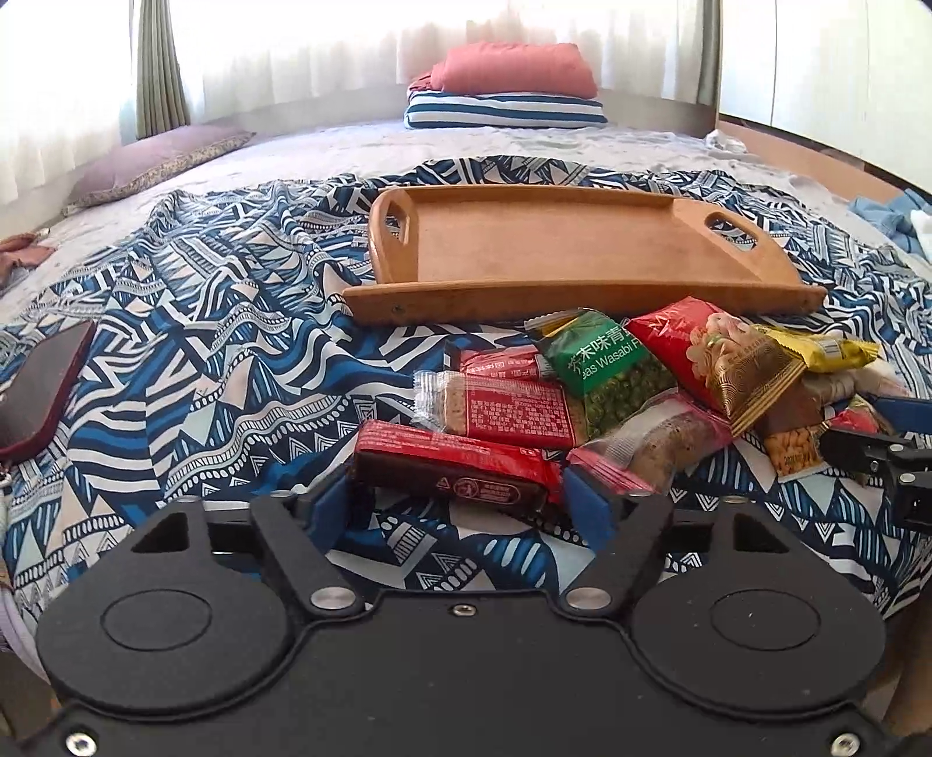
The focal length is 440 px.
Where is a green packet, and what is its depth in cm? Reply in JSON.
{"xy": [603, 364], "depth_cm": 17.5}
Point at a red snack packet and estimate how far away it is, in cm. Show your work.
Location: (415, 461)
Opposite edges: (453, 496), (463, 438)
Size in the image = √((463 − 453)² + (496 − 438)²) = 59 px
Physical size ≈ 1.9 cm
Depth = focal length × physical size ÷ size in the image = 440 × 1.9 ÷ 59 = 14.2 cm
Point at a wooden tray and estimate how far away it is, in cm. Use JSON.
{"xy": [477, 251], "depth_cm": 32.7}
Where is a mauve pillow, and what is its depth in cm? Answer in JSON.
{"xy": [144, 164], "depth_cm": 92.0}
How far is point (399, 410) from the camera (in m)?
0.175
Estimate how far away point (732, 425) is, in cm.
15.0
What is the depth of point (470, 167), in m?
0.513
